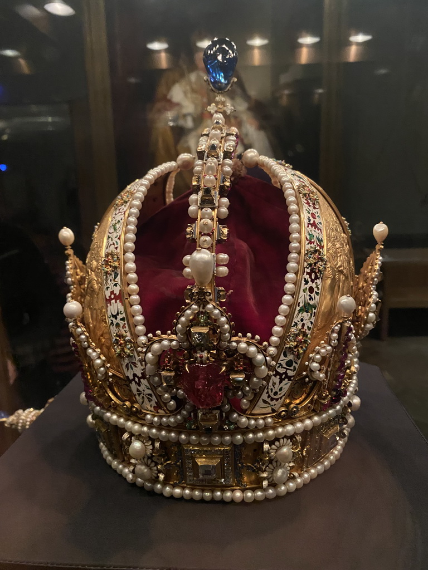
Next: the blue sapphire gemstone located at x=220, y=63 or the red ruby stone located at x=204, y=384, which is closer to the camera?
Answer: The red ruby stone.
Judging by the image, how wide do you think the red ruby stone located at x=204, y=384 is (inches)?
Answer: 1.0 in.
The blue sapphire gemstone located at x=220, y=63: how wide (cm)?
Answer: 2.2 cm.
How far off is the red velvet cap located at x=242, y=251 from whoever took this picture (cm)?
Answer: 30.8 cm.
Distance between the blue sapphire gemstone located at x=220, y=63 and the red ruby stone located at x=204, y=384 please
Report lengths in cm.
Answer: 21.5 cm.
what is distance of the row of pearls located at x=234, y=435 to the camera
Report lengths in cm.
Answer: 27.3 cm.
